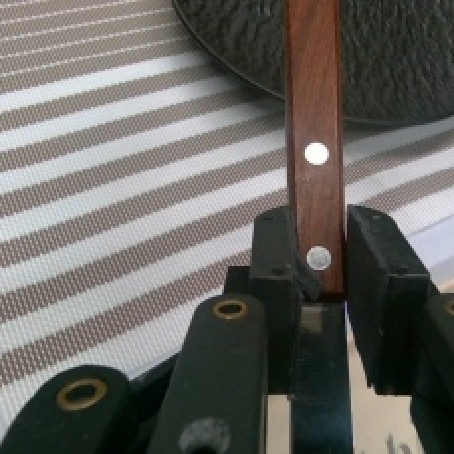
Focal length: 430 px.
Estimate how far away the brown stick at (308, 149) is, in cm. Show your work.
True size ≈ 1.2 cm
Opposite edges: (287, 150), (339, 149)
Size in the image = √((339 − 287)² + (150 − 149)²) = 52 px
Depth = focal length × true size ÷ size in the image = 430 × 1.2 ÷ 52 = 9.9 cm
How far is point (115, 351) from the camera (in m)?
0.165
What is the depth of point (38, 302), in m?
0.168
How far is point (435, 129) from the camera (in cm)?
25.3
